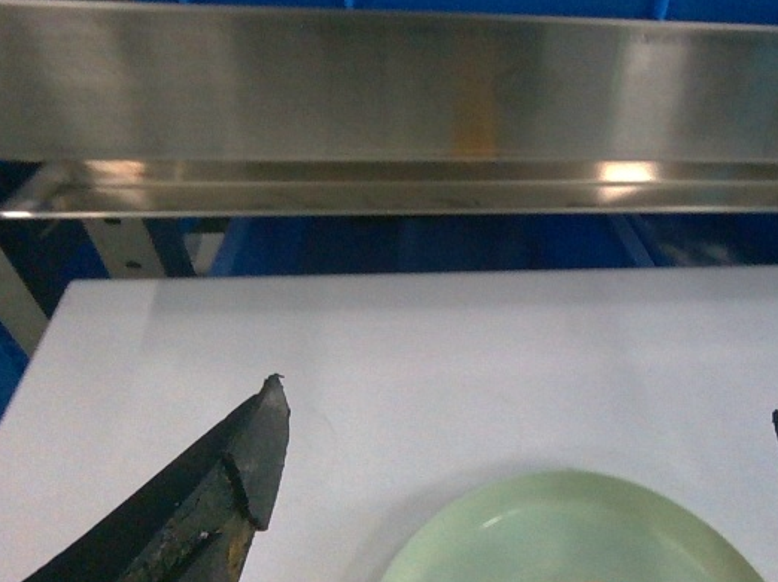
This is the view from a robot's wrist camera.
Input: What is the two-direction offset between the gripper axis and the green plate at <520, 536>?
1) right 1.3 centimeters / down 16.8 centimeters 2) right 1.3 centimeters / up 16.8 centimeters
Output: 1)
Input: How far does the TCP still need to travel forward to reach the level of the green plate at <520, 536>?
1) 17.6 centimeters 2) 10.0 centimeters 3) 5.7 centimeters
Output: 2)
